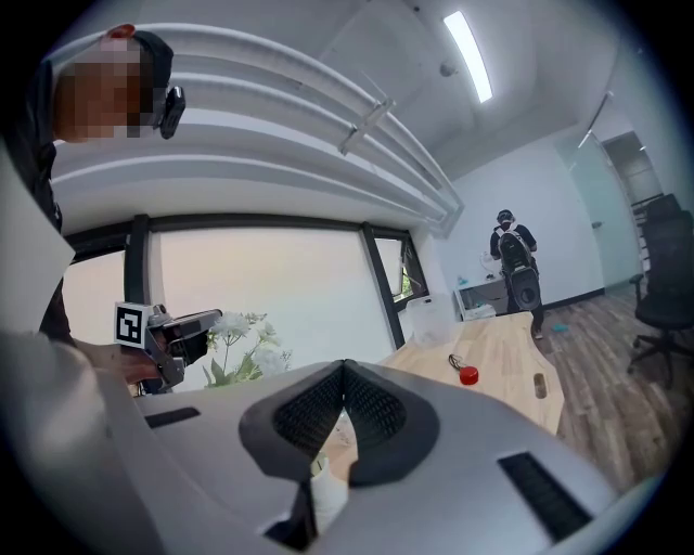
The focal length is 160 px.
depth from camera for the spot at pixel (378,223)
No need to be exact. 1.7 m.
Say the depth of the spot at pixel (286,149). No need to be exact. 0.8 m.
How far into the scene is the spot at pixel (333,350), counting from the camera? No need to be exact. 1.1 m.
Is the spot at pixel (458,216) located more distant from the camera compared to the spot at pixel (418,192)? Yes.
